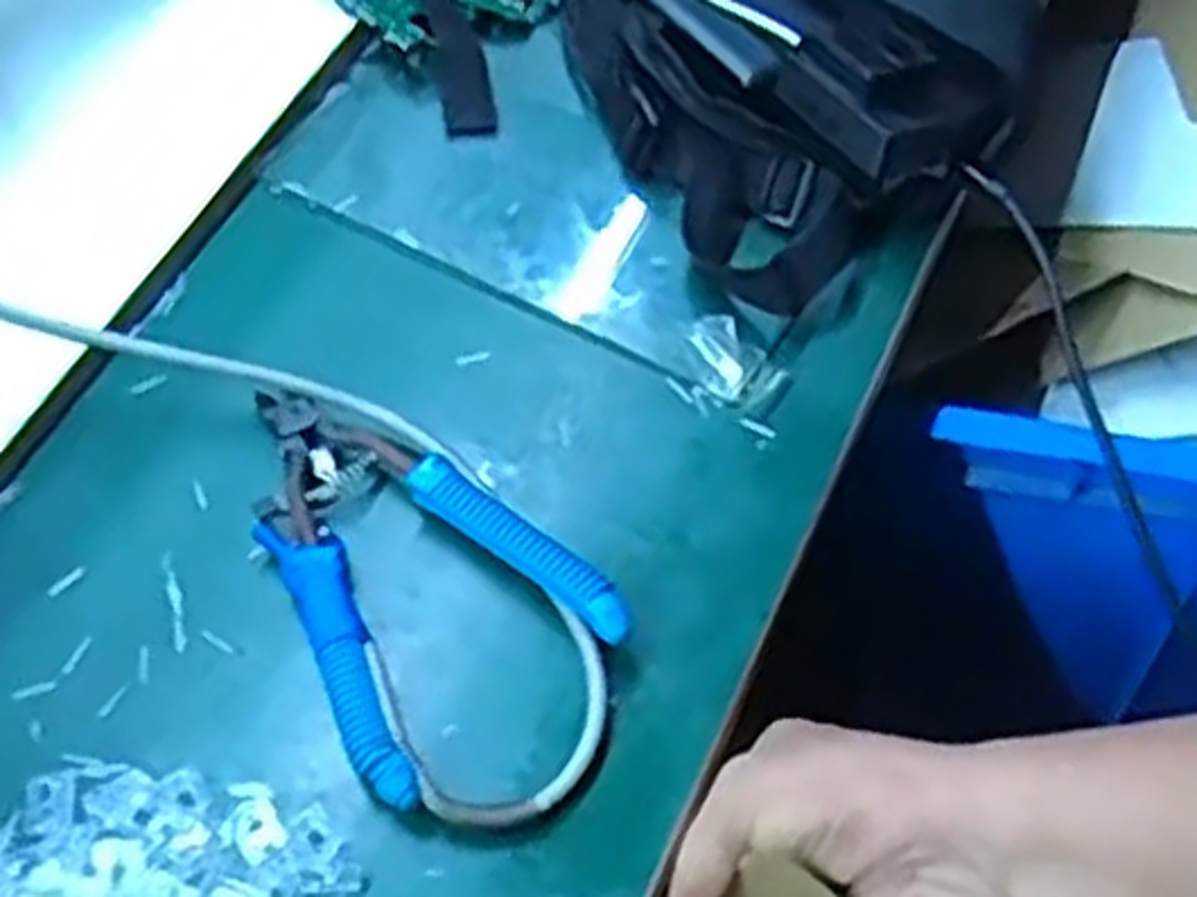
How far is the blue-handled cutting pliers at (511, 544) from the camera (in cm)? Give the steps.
Edges: (259, 391), (548, 815)
True size across the line of sight ≈ 19.0 cm
Apparent size = √((548 - 259)² + (815 - 391)²) = 513 px
Focal length ≈ 1420 px
Distance = focal length × true size / apparent size = 1420 × 19.0 / 513 = 52.6 cm
